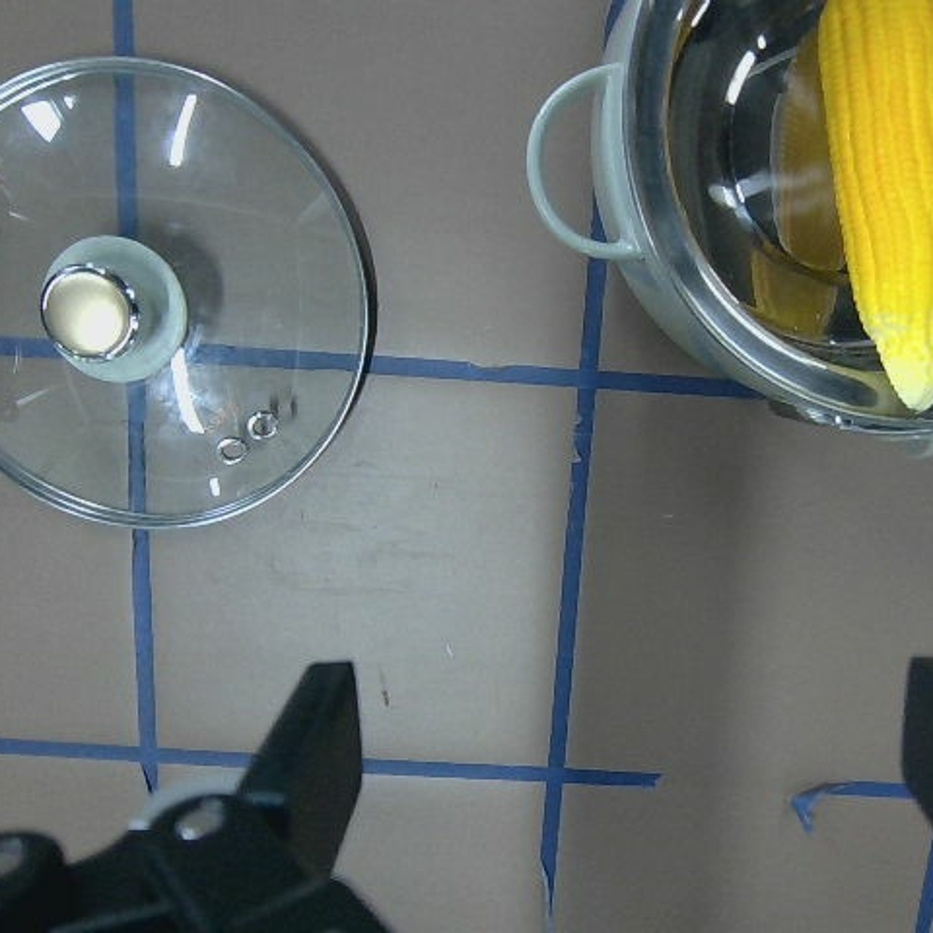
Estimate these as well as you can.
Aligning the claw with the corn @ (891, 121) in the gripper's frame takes 11 cm right and 13 cm up.
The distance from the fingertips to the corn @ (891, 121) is 28 cm.
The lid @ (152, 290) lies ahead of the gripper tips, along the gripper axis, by 28 cm.
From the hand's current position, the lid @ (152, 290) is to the left.
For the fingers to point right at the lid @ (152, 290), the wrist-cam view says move up.
